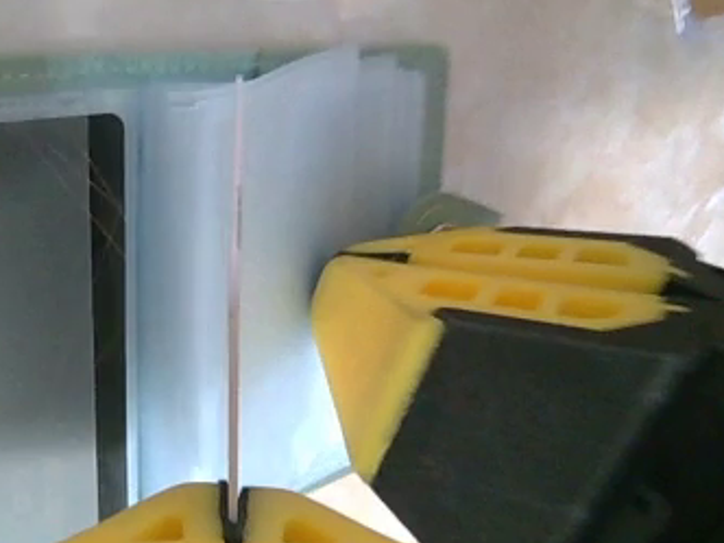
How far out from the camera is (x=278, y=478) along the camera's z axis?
0.620 ft

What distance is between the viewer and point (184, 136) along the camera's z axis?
146 mm

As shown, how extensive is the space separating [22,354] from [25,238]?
1.9cm

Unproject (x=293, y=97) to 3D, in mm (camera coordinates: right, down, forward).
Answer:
(-14, -34, 166)

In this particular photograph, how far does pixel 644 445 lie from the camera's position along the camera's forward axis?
0.137 meters

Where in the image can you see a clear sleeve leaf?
[236, 282]

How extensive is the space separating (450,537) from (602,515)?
0.083 feet

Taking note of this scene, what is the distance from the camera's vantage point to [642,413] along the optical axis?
0.437 feet

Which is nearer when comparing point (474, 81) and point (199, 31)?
point (199, 31)

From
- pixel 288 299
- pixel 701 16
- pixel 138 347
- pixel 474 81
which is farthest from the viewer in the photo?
pixel 701 16

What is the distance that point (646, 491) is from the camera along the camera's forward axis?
14.2cm

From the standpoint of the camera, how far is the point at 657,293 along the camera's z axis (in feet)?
0.538

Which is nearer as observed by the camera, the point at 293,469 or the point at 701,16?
the point at 293,469

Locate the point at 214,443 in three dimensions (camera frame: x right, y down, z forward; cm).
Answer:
(-2.9, 3.4, 17.0)

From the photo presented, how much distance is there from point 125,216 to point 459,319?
0.188 ft

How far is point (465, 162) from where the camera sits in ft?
0.729

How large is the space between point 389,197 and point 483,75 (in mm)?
45

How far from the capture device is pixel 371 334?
0.505ft
